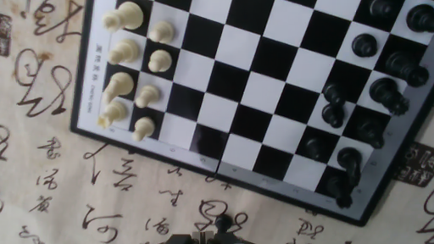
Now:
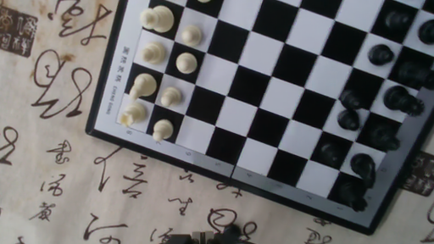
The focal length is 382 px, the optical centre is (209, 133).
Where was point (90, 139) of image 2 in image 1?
[76, 136]
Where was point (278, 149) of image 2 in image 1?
[262, 144]
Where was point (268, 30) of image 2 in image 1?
[243, 22]
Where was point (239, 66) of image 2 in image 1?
[216, 61]
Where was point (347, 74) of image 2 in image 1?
[330, 67]
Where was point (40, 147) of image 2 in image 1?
[31, 144]
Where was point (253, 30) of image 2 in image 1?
[227, 23]
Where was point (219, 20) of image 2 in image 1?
[190, 14]
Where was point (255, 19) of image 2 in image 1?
[229, 11]
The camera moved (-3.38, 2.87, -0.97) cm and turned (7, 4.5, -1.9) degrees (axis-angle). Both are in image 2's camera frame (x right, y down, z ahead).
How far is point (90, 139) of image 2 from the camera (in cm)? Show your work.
Same point in image 1: (76, 136)
Lens distortion: small
With the camera's turn undone = (76, 136) rotated by (-7, -4.5, 1.9) degrees = (39, 179)
Shift in x = 39 - 90 = -51 px
Pixels from centre = 39 - 209 = -170 px
Depth = (focal length × move right - pixels from centre × move ahead) / shift = (382 × (-3.38) - (-170) × (-0.97)) / (-51) = (-1291.16 - 164.9) / (-51) = -1456.06 / (-51) = 28.6 cm
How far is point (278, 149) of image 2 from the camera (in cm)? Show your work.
Same point in image 1: (262, 144)
Lens distortion: small
With the camera's turn undone = (262, 144) rotated by (-7, -4.5, 1.9) degrees = (231, 192)
Shift in x = 231 - 278 = -47 px
Pixels from centre = 231 - 209 = 22 px
Depth = (focal length × move right - pixels from centre × move ahead) / shift = (382 × (-3.38) - 22 × (-0.97)) / (-47) = (-1291.16 - (-21.34)) / (-47) = -1269.82 / (-47) = 27.0 cm
